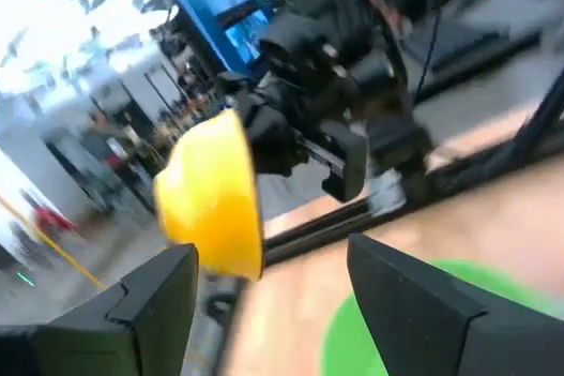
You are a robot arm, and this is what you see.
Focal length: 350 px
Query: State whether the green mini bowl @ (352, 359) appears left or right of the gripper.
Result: right
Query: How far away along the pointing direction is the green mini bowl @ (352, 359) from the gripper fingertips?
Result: 7.1 centimetres
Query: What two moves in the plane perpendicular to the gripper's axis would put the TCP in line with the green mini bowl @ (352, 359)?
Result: right by 6.3 centimetres / down by 12.2 centimetres
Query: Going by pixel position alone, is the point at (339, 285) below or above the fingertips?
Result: below
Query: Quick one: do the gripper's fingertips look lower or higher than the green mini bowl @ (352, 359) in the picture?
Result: higher
